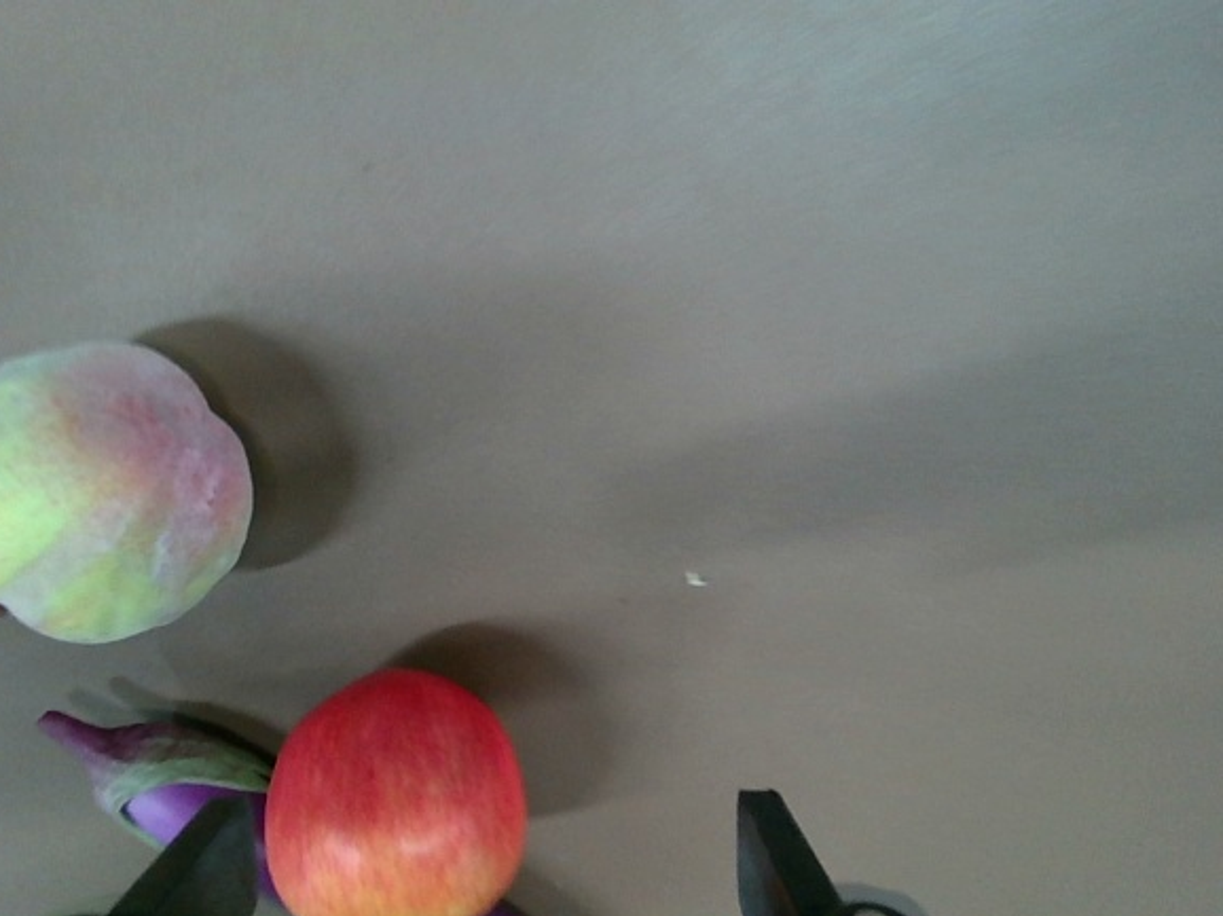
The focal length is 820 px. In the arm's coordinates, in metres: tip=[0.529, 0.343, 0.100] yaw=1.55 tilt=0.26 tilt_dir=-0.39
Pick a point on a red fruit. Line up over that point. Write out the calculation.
Red fruit: at (398, 802)
Spot straight below the gripper: (543, 588)
Error right in the picture ≈ -0.035 m
Error up in the picture ≈ -0.040 m
Picture right, in the arm's axes = (cos(yaw), sin(yaw)) = (cos(1.55), sin(1.55)) = (0.021, 1.000)
Picture up, in the arm's axes = (-sin(yaw), cos(yaw)) = (-1.000, 0.021)
Move = error right × picture right + error up × picture up = -0.035 × (0.021, 1.000) + (-0.040) × (-1.000, 0.021) = (0.039, -0.036) m
New position = tip + move = (0.529, 0.343) + (0.039, -0.036) = (0.568, 0.307) m
Distance to move = √(0.039² + (-0.036)²) = 0.053 m
Already lined up (within 0.02 m)? 0.053 ≥ 0.02, so no
